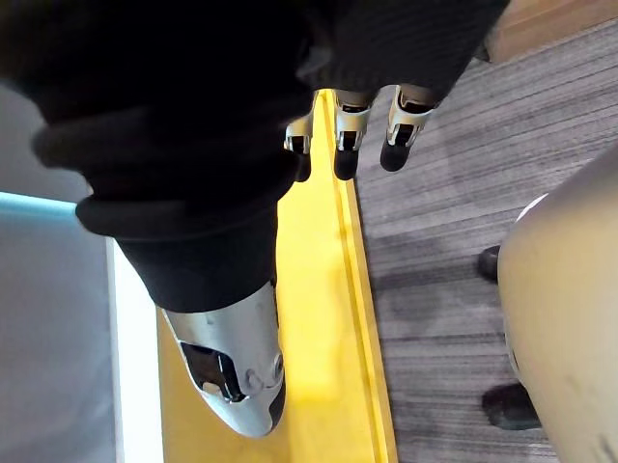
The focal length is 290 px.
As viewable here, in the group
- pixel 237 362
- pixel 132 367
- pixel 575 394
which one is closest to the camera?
pixel 237 362

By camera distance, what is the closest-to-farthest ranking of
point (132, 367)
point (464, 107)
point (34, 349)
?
point (464, 107) → point (34, 349) → point (132, 367)

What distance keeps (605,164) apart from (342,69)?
0.461 ft

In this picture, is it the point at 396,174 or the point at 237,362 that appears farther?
the point at 396,174

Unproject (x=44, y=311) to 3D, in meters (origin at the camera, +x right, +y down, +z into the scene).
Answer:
(-0.618, 0.166, 0.696)

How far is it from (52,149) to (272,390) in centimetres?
8.7

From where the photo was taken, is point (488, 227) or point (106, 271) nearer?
point (488, 227)

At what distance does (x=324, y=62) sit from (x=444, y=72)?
1.29 inches

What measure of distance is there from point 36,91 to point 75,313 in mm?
918

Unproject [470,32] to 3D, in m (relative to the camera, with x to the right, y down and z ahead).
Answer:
(0.036, -0.045, 0.062)

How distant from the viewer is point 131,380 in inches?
30.36

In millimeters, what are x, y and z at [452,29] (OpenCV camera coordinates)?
(31, -44, 60)

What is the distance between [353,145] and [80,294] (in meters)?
0.887

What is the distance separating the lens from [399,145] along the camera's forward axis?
0.543 ft

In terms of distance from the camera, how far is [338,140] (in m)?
0.167

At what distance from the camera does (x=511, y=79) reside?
52.3 centimetres

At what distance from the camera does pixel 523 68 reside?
515 millimetres

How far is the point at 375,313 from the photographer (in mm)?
613

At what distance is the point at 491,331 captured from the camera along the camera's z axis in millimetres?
514

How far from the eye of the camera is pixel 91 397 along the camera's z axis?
2.410ft

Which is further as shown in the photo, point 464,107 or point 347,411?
point 464,107

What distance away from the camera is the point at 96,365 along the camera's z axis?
0.765 m

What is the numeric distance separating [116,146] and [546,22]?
67.7cm
